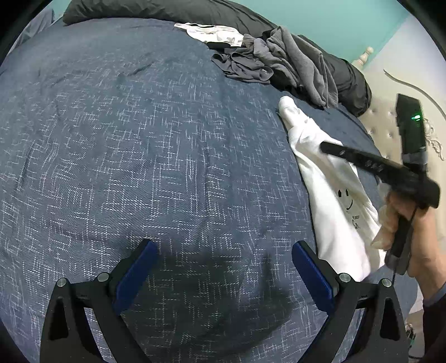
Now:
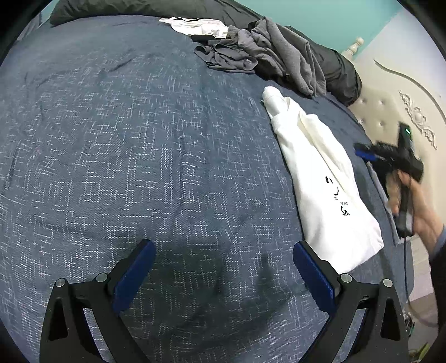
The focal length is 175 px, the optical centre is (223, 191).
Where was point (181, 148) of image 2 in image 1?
[205, 160]
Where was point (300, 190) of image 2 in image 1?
[316, 203]
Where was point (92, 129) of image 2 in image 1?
[114, 135]
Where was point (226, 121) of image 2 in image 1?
[247, 133]
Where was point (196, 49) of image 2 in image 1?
[213, 57]
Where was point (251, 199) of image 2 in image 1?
[271, 213]
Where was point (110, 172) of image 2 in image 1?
[134, 182]
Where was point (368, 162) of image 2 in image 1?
[377, 176]
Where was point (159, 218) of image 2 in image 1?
[185, 230]
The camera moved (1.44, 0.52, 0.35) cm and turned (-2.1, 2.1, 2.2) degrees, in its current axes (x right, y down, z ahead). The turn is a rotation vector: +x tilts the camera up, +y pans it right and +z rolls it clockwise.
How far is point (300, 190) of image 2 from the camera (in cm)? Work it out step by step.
Same point in image 1: (316, 203)
Lens distortion: too large to triangulate
Depth ≈ 18.4 cm
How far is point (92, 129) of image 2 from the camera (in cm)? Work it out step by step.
Same point in image 1: (114, 135)
Lens distortion: too large to triangulate
Depth ≈ 11.3 cm
